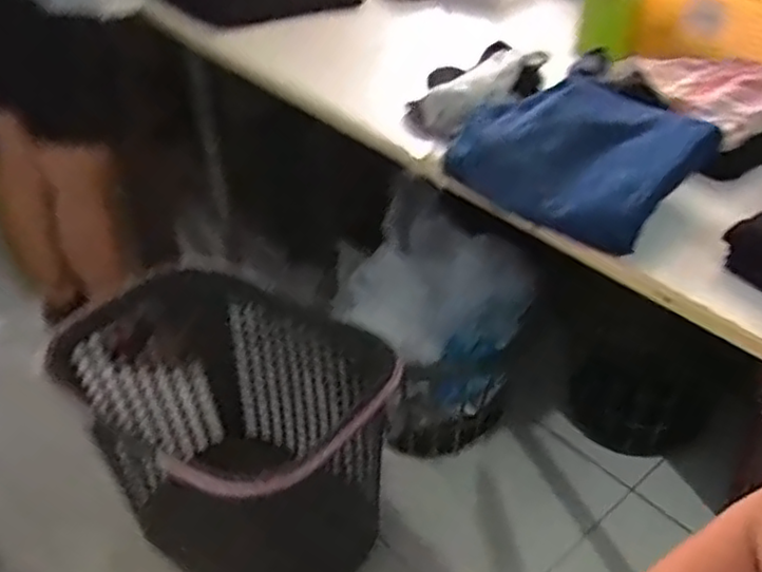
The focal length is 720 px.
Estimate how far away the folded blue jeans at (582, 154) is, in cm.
78.1
